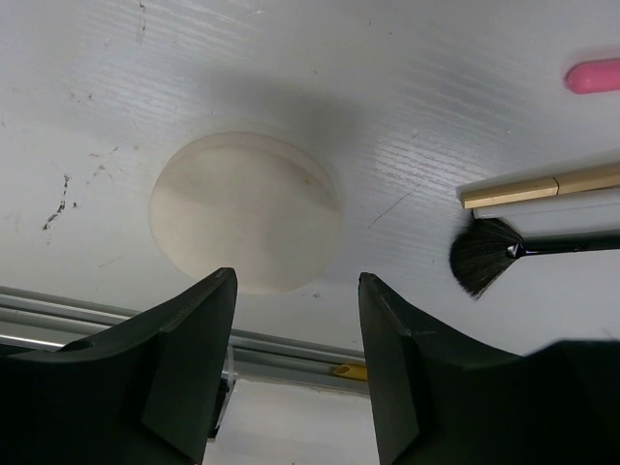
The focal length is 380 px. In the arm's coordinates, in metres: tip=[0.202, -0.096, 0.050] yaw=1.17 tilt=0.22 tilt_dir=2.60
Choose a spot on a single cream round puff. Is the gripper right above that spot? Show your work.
Single cream round puff: pixel (246, 208)
Going straight down, the gripper lands at: (295, 229)
Error right in the picture: about -0.021 m
Error up in the picture: about 0.012 m
Picture right, in the arm's axes = (cos(yaw), sin(yaw)) = (cos(1.17), sin(1.17)) = (0.390, 0.921)
Picture up, in the arm's axes = (-sin(yaw), cos(yaw)) = (-0.921, 0.390)
Move = error right * picture right + error up * picture up = -0.021 * (0.390, 0.921) + 0.012 * (-0.921, 0.390) = (-0.019, -0.015) m
Goal = tip + move = (0.202, -0.096) + (-0.019, -0.015) = (0.183, -0.111) m
Length of the move = sqrt((-0.019)^2 + (-0.015)^2) = 0.024 m
Lined up (within 0.02 m)? 0.024 >= 0.02, so no
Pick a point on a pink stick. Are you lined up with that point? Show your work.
Pink stick: pixel (592, 75)
Going straight down, the gripper lands at: (295, 229)
Error right in the picture: about 0.110 m
Error up in the picture: about 0.067 m
Picture right, in the arm's axes = (cos(yaw), sin(yaw)) = (cos(1.17), sin(1.17)) = (0.390, 0.921)
Picture up, in the arm's axes = (-sin(yaw), cos(yaw)) = (-0.921, 0.390)
Move = error right * picture right + error up * picture up = 0.110 * (0.390, 0.921) + 0.067 * (-0.921, 0.390) = (-0.019, 0.127) m
Goal = tip + move = (0.202, -0.096) + (-0.019, 0.127) = (0.183, 0.031) m
Length of the move = sqrt((-0.019)^2 + 0.127^2) = 0.128 m
Lined up (within 0.02 m)? 0.128 >= 0.02, so no
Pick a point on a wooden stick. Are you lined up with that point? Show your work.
Wooden stick: pixel (542, 186)
Going straight down, the gripper lands at: (295, 229)
Error right in the picture: about 0.110 m
Error up in the picture: about 0.020 m
Picture right, in the arm's axes = (cos(yaw), sin(yaw)) = (cos(1.17), sin(1.17)) = (0.390, 0.921)
Picture up, in the arm's axes = (-sin(yaw), cos(yaw)) = (-0.921, 0.390)
Move = error right * picture right + error up * picture up = 0.110 * (0.390, 0.921) + 0.020 * (-0.921, 0.390) = (0.024, 0.109) m
Goal = tip + move = (0.202, -0.096) + (0.024, 0.109) = (0.226, 0.013) m
Length of the move = sqrt(0.024^2 + 0.109^2) = 0.112 m
Lined up (within 0.02 m)? 0.112 >= 0.02, so no
